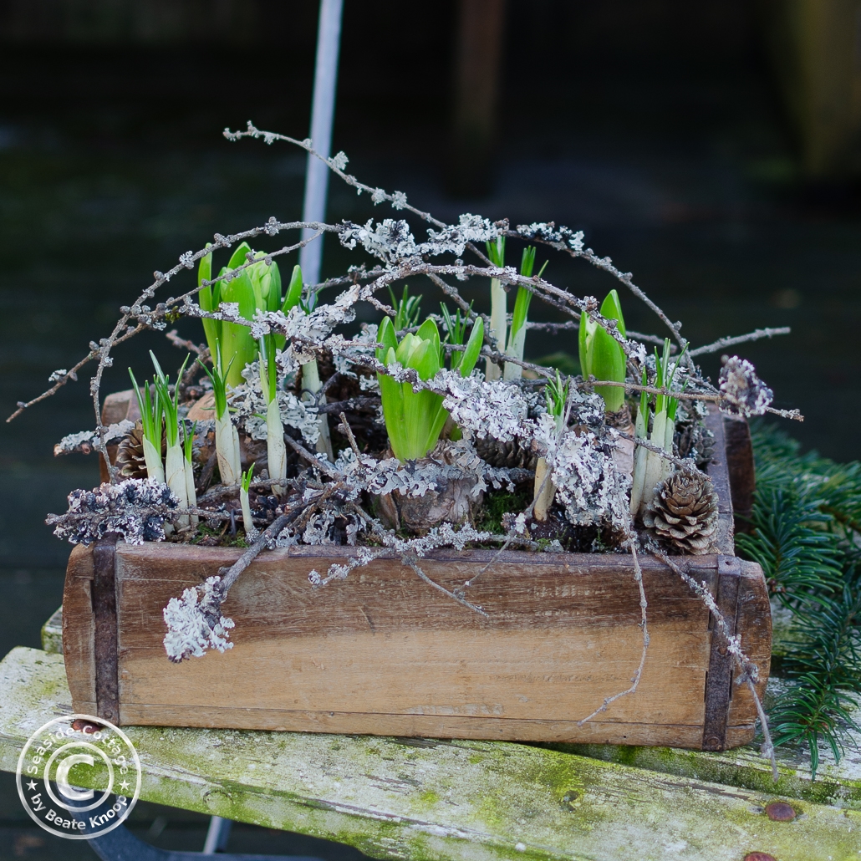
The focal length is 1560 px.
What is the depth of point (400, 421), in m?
0.676
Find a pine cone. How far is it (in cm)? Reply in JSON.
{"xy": [684, 512], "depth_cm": 66.6}
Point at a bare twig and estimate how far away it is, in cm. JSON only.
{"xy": [732, 649], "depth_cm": 63.9}
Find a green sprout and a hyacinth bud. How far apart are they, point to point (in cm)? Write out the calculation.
Green sprout: pixel (172, 437), depth ~ 68.3 cm
Hyacinth bud: pixel (421, 405), depth ~ 66.8 cm
Difference in the image plane ~ 11.0 cm
Depth difference = 68.3 - 66.8 = 1.5 cm
Straight-line distance = sqrt(difference in the image plane**2 + depth difference**2) = sqrt(11.0**2 + 1.5**2) = 11.1 cm
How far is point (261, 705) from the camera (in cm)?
69.8
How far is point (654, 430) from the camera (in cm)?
68.6
